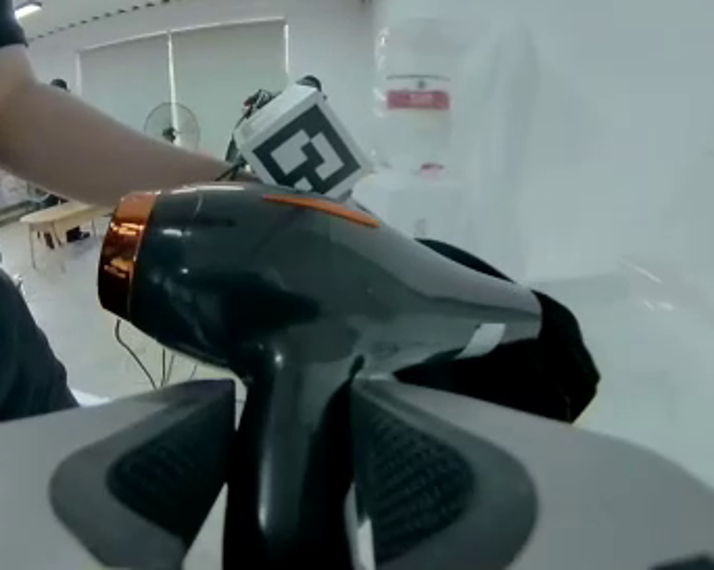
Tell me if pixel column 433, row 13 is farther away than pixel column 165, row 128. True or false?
False

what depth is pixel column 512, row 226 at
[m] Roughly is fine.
0.9

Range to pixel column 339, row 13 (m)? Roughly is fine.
3.0

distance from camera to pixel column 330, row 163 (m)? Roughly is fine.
0.2

